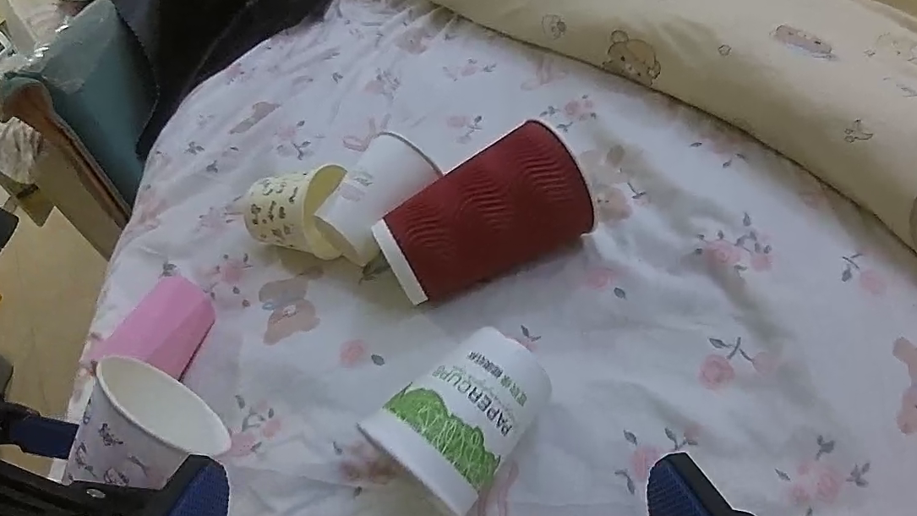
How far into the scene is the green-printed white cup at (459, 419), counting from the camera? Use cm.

22.8 centimetres from the camera.

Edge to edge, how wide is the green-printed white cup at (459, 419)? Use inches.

roughly 2.2 inches

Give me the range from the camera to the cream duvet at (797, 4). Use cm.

Approximately 32.5 centimetres.

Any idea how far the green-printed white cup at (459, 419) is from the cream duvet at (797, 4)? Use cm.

Around 46.5 centimetres, point to point.

